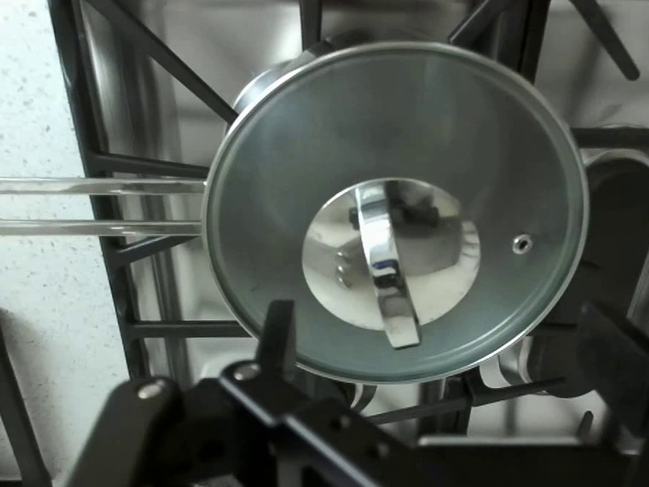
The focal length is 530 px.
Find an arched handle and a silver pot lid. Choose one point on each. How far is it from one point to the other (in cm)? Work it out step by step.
Arched handle: pixel (372, 201), depth ≈ 21.1 cm
Silver pot lid: pixel (398, 140), depth ≈ 20.9 cm
Gap across the image ≈ 2.6 cm
Depth gap = 21.1 - 20.9 = 0.2 cm
Straight-line distance = √(gap across the image² + depth gap²) = √(2.6² + 0.2²) = 2.6 cm
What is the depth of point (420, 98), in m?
0.20
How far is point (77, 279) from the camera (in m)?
0.43
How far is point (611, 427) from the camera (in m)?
0.55
